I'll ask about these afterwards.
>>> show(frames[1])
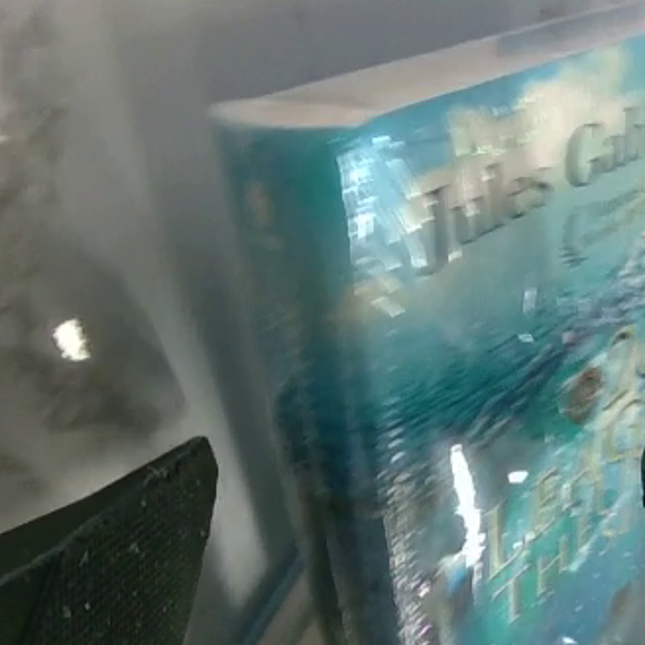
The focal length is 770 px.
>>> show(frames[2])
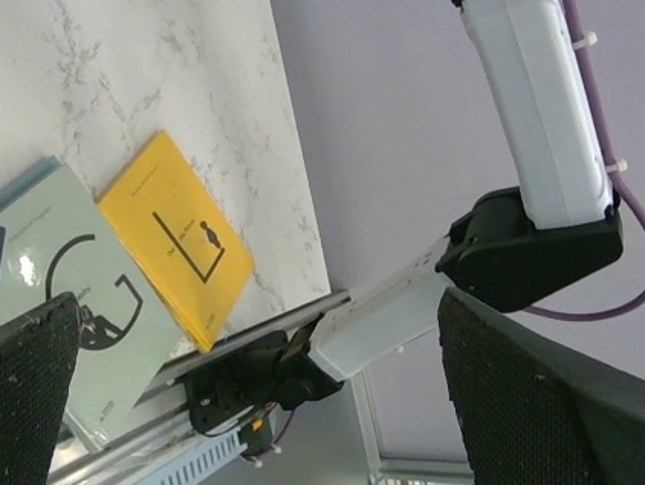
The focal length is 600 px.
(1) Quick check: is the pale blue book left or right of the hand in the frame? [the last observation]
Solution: left
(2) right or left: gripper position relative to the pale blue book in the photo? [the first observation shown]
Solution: left
